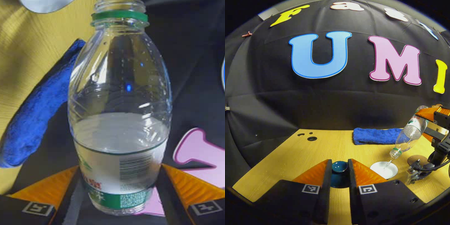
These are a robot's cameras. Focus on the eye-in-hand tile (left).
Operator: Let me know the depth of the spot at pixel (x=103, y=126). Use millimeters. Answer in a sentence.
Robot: From where the picture was taken, the spot at pixel (x=103, y=126) is about 94 mm away.
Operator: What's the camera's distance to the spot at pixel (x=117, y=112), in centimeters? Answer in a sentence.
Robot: From where the picture was taken, the spot at pixel (x=117, y=112) is about 9.1 cm away.
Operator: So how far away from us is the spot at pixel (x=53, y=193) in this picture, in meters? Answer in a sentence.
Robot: The spot at pixel (x=53, y=193) appears at a camera distance of 0.096 m.
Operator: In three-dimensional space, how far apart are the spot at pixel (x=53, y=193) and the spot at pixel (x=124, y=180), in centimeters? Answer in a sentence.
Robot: A straight line from the spot at pixel (x=53, y=193) to the spot at pixel (x=124, y=180) would be 5.0 cm long.
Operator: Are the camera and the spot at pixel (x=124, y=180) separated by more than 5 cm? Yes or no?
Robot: yes
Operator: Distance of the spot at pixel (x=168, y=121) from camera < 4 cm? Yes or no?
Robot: no
